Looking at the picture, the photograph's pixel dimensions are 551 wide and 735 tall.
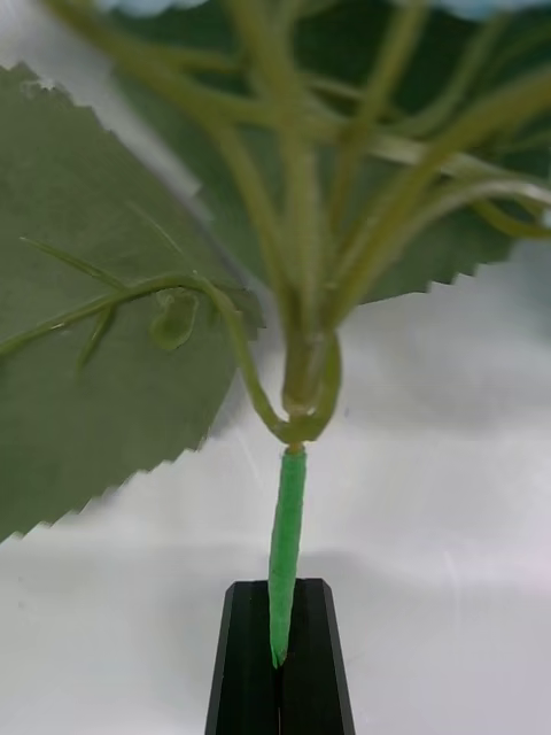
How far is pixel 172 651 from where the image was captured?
13.0 centimetres

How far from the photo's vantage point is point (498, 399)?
0.098m

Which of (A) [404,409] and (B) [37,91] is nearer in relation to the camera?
(B) [37,91]

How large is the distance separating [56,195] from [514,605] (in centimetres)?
14.7

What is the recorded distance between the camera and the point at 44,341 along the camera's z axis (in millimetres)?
90

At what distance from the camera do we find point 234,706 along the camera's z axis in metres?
0.071

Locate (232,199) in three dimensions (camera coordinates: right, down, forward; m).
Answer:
(-0.007, -0.031, 0.083)

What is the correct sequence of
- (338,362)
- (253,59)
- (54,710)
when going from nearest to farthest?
(253,59) → (338,362) → (54,710)

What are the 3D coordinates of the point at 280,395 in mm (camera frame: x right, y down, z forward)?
(2, 6, 95)

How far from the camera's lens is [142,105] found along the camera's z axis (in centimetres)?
7.7

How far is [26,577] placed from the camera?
0.121 metres

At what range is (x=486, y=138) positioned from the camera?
0.245 feet

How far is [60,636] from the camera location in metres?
0.129

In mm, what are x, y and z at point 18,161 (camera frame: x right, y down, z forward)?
(-45, -37, 80)

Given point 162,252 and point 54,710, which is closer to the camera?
point 162,252

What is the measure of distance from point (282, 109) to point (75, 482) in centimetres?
8.5

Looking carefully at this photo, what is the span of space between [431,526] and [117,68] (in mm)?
116

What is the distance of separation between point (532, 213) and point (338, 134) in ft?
0.122

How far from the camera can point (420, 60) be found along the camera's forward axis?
2.79 inches

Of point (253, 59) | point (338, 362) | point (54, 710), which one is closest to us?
point (253, 59)

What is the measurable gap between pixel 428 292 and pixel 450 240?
11 mm

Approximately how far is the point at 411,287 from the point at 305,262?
2.3cm

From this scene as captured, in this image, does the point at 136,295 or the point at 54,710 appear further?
the point at 54,710
